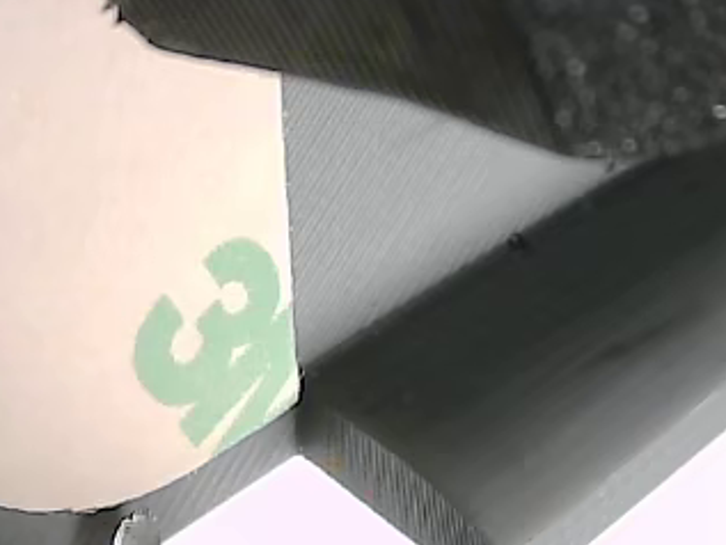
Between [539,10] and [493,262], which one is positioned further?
[493,262]

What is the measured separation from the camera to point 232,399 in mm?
108

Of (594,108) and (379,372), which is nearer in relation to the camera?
(594,108)

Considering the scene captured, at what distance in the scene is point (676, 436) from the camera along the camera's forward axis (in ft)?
0.390

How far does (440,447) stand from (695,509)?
0.250 meters

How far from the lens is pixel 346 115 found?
105 mm

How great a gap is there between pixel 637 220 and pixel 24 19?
0.068 metres

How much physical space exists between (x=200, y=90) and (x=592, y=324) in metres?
0.044

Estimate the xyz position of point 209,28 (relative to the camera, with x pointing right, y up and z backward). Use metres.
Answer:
(-0.006, 0.010, -0.066)

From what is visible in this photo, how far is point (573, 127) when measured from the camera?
0.062 meters

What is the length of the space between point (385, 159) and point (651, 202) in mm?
33

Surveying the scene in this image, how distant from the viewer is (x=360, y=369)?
0.118 m

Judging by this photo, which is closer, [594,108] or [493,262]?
[594,108]

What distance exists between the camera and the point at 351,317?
0.118m

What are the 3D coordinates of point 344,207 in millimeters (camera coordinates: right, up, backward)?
(-1, 5, -110)

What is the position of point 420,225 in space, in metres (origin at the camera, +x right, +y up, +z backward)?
(0.004, 0.004, -0.118)

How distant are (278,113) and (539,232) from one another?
0.039 m

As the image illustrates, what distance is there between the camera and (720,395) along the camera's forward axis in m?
0.122

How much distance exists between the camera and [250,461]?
0.118 metres

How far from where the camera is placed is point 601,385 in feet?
0.388
